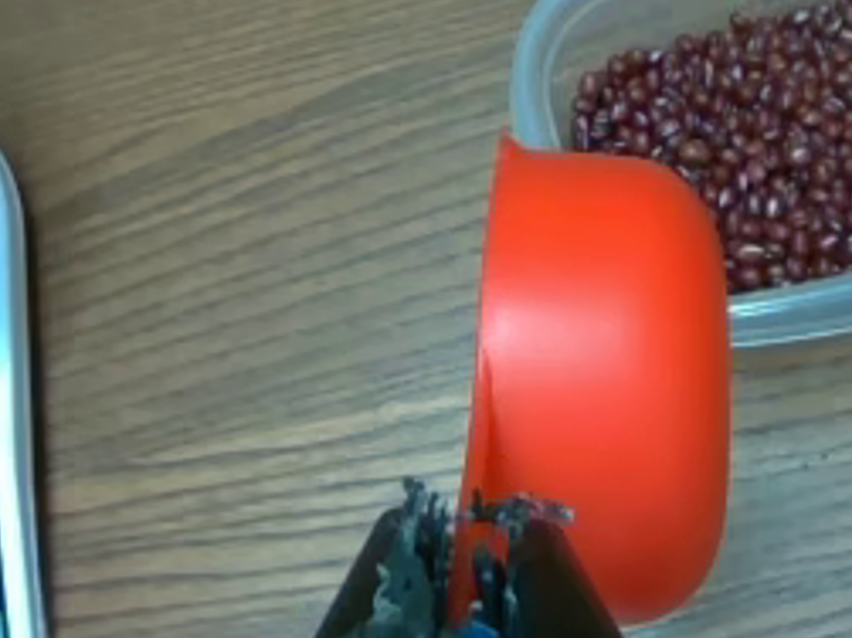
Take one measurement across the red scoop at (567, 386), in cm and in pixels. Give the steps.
True size ≈ 2.9 cm
Endpoints: (477, 377), (731, 403)
Size in pixels = √((731 − 477)² + (403 − 377)²) = 255 px
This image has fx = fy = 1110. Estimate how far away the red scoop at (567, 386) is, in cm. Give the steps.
Distance from the camera = focal length × true size / size in pixels = 1110 × 2.9 / 255 = 12.6 cm
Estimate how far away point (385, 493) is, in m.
0.337
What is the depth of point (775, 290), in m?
0.267
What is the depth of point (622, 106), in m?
0.332
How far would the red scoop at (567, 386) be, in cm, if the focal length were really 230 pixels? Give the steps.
Distance from the camera = focal length × true size / size in pixels = 230 × 2.9 / 255 = 2.6 cm
